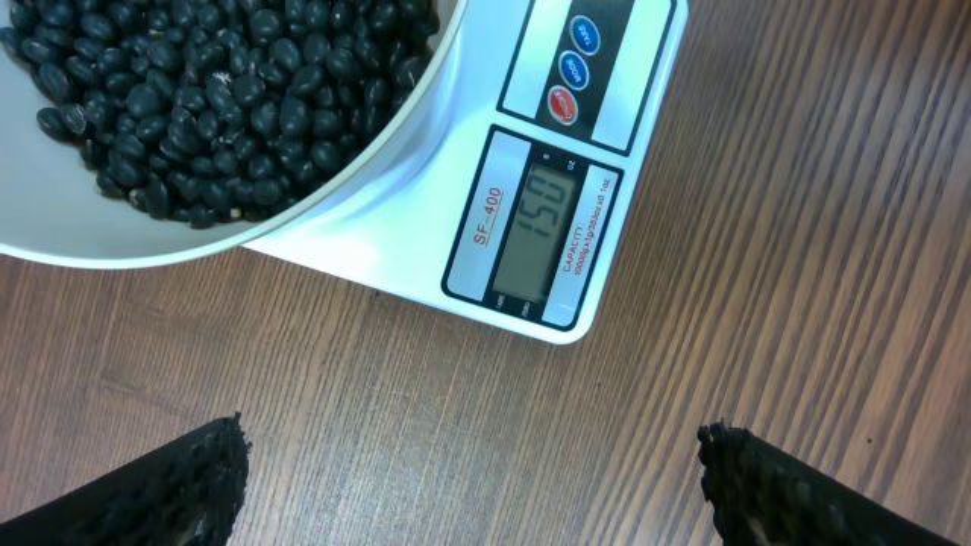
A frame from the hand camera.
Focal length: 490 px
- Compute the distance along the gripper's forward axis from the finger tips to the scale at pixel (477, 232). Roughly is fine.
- 11 cm
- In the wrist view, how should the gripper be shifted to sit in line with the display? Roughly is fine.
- right: 2 cm; up: 1 cm
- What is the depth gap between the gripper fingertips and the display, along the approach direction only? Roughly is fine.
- 11 cm
